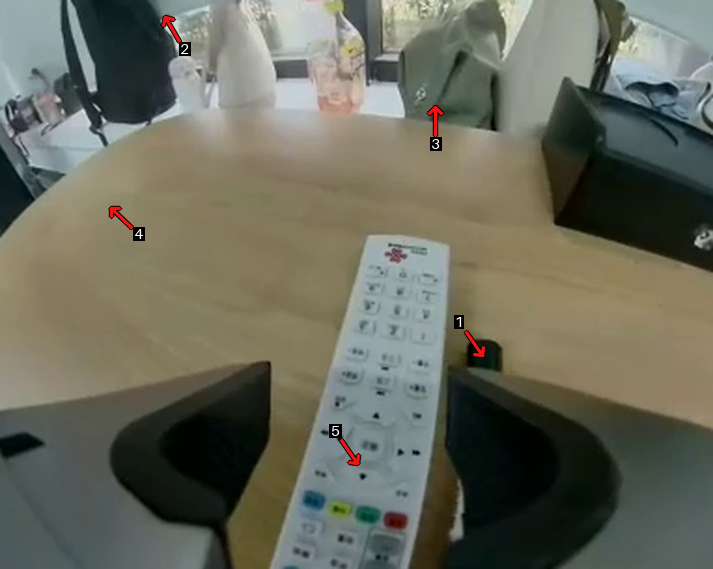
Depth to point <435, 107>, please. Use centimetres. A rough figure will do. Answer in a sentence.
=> Point <435, 107> sits about 33 cm away.
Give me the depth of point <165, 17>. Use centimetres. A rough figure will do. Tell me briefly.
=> Somewhere near 47 cm.
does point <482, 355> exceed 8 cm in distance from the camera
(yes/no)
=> yes
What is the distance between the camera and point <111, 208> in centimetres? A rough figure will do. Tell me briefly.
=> Depth: 25 cm.
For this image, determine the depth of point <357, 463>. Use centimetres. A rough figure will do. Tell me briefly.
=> 11 cm from the camera.
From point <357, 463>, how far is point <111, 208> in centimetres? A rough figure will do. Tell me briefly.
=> Estimated: 35 cm.
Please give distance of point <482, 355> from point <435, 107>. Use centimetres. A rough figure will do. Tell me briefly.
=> Just about 34 cm.
